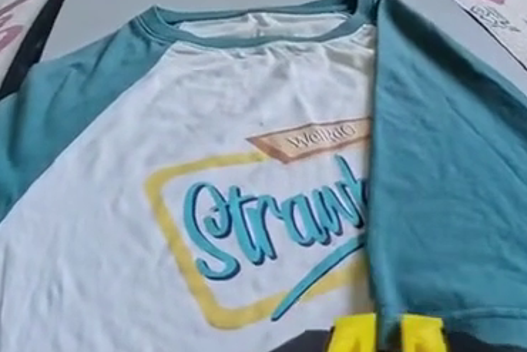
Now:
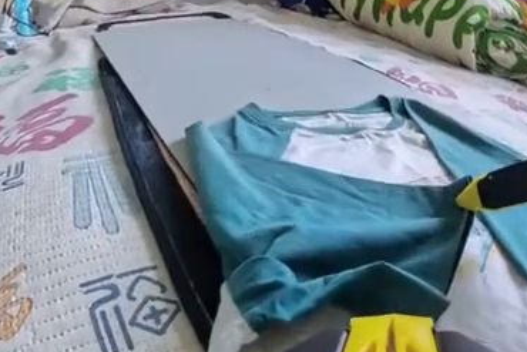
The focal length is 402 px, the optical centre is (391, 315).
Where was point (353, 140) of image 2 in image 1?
[249, 57]
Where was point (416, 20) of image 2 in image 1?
out of view
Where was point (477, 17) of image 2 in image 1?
out of view
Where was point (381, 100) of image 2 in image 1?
out of view
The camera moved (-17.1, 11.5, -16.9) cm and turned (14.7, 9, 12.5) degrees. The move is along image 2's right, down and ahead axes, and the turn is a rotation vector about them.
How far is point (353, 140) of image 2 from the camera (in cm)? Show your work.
Match in image 1: (249, 57)
Lens distortion: too large to triangulate
Estimated depth: about 51.1 cm
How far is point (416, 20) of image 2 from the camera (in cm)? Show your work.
Match in image 1: out of view, so can't triangulate
Estimated depth: about 137.8 cm
